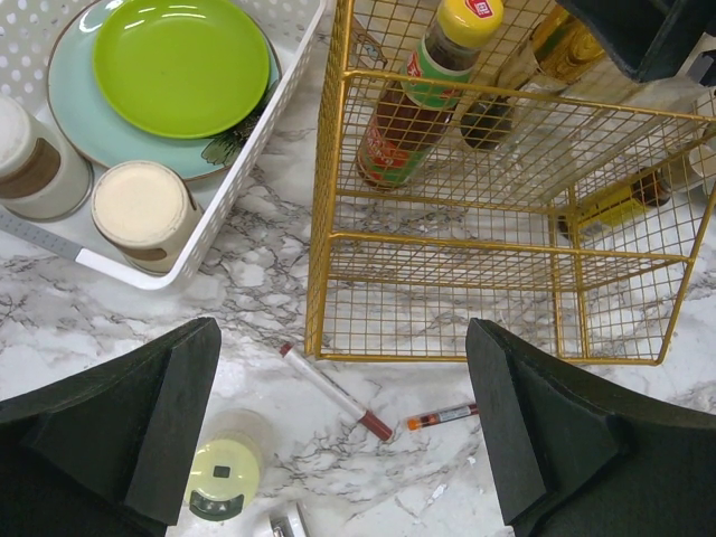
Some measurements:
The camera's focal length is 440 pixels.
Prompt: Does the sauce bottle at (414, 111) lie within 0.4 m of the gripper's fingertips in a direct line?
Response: Yes

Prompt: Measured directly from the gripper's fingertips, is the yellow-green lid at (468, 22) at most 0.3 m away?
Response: Yes

